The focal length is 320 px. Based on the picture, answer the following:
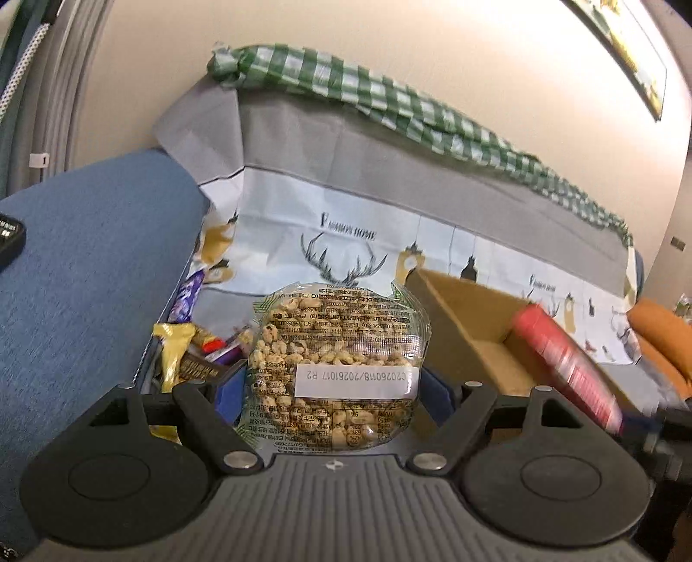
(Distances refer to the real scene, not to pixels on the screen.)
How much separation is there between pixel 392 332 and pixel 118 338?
0.587 feet

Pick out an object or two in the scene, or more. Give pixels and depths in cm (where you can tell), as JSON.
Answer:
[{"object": "round clear puffed-grain pack", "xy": [333, 363]}, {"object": "blue armrest", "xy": [86, 268], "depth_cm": 16.0}, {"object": "green checked cloth", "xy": [389, 100], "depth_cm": 57.5}, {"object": "backrest", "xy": [346, 242], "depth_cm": 64.2}]

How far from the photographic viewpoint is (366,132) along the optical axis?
59.5 cm

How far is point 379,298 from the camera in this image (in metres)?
0.15

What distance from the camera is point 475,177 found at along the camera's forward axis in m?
0.69

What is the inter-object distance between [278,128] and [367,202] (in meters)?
0.23

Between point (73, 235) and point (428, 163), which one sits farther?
point (428, 163)

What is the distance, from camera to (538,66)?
2.351 feet

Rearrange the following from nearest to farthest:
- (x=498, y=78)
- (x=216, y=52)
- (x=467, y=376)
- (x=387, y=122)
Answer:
(x=467, y=376), (x=216, y=52), (x=387, y=122), (x=498, y=78)

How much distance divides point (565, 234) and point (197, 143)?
1.02m

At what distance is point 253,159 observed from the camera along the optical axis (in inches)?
21.15

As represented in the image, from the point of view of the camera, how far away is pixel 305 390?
125mm

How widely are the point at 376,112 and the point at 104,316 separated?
0.59 meters

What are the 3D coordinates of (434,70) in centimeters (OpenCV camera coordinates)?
(26.1, -59.0, 69.1)

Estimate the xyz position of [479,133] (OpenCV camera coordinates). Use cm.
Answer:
(35.0, -38.3, 66.9)

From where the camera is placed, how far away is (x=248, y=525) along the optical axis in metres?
0.04

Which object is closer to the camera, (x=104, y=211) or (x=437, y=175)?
(x=104, y=211)

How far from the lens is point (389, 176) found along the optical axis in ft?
2.08
